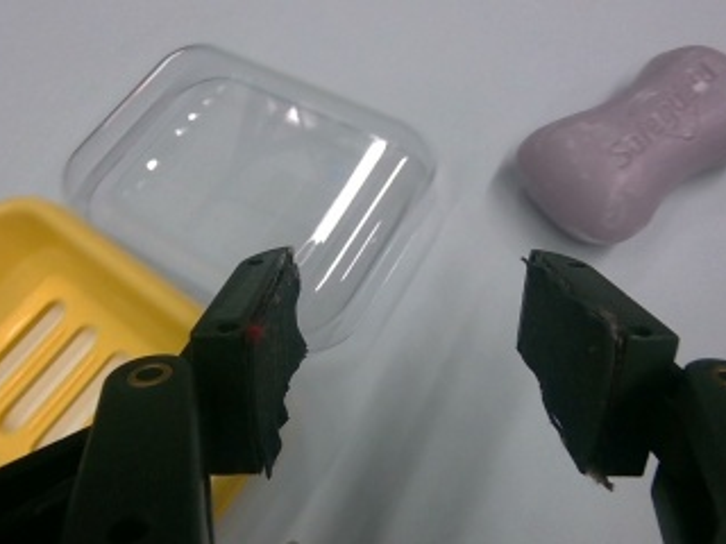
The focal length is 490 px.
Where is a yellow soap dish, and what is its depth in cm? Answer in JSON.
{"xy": [10, 329], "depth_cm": 17.3}
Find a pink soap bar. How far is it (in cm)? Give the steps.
Location: (647, 139)
Endpoints: (615, 94), (678, 188)
Size in pixels = √((678 − 615)² + (188 − 94)²) = 113 px
Real size ≈ 3.9 cm
Distance = focal length × real size / size in pixels = 490 × 3.9 / 113 = 16.9 cm
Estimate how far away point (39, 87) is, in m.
0.234
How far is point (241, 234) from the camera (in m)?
0.193
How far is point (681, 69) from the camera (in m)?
0.172
